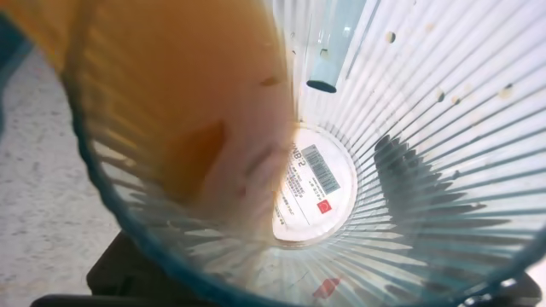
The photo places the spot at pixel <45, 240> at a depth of 240 mm.
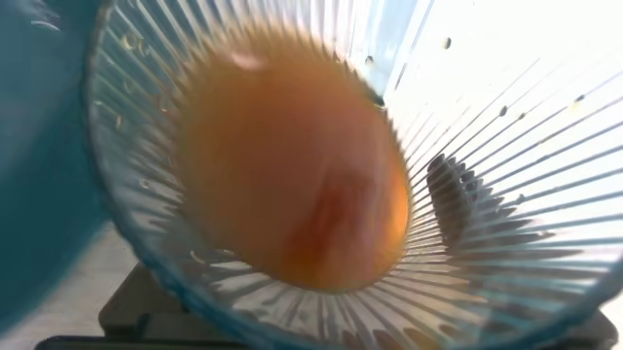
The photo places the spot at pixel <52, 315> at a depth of 187 mm.
